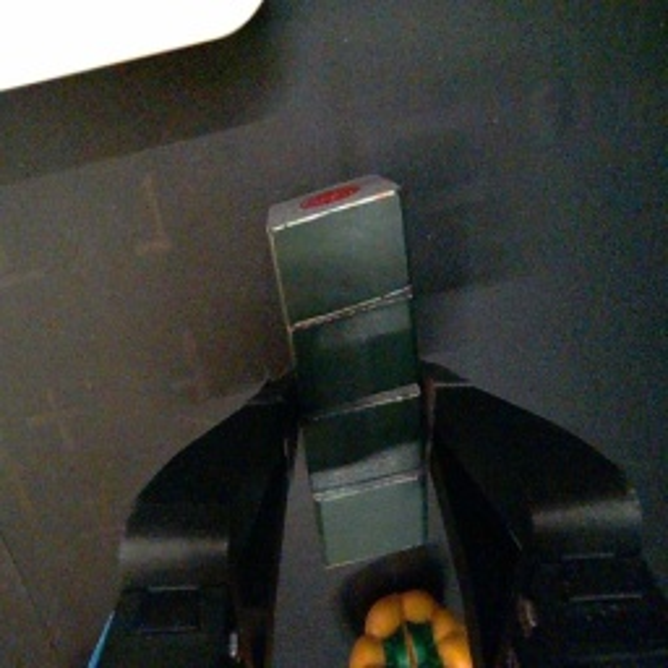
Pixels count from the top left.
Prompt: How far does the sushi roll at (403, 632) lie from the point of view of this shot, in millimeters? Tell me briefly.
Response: Close to 173 mm.

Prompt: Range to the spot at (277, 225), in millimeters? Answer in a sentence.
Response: It's about 109 mm away.

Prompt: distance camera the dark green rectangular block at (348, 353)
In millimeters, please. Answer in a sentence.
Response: The camera is 118 mm from the dark green rectangular block at (348, 353).

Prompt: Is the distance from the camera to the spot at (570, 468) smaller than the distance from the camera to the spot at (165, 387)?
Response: yes

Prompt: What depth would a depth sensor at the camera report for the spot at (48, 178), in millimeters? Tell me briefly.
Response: Maybe 131 mm.

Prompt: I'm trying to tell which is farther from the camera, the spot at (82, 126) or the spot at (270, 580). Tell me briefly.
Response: Farther: the spot at (82, 126)

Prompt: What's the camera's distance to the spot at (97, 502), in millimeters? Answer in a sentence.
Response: The spot at (97, 502) sits about 159 mm away.

